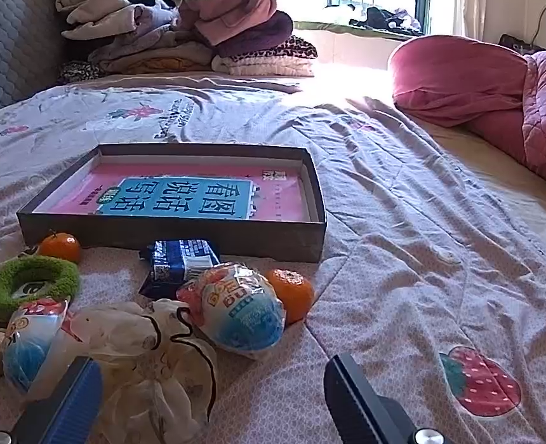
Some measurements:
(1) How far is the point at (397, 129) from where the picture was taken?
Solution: About 0.742 metres.
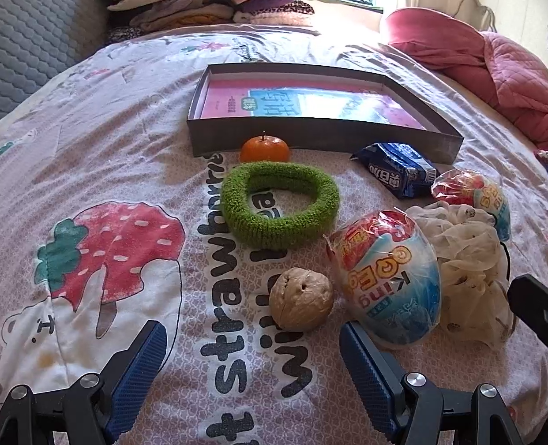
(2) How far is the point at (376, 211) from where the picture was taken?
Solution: About 0.136 metres.
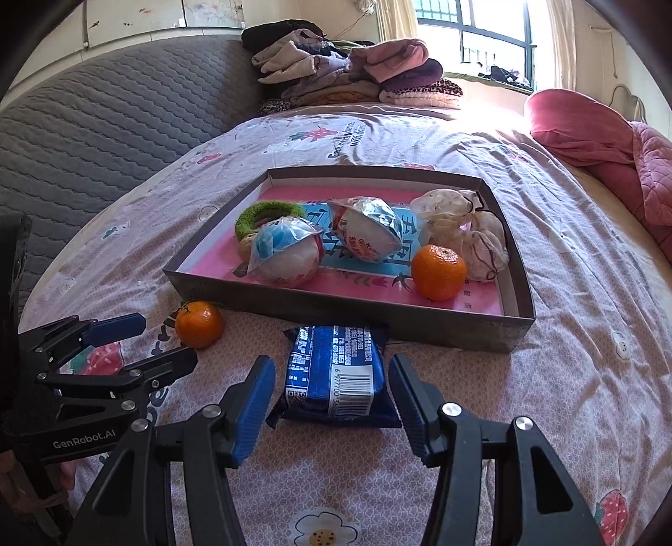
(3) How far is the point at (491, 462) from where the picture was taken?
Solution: About 0.101 metres.
